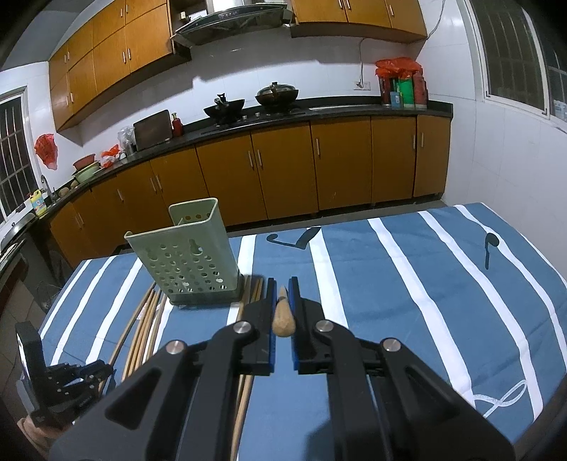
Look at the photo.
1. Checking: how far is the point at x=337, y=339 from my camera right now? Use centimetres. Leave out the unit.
6.6
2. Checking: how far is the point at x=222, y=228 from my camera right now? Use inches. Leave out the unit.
10.9
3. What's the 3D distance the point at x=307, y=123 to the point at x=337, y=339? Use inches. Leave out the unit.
54.4
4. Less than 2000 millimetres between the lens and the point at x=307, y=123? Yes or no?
Yes
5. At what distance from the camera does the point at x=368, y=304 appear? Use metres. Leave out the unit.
0.268
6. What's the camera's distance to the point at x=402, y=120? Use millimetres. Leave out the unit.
1207
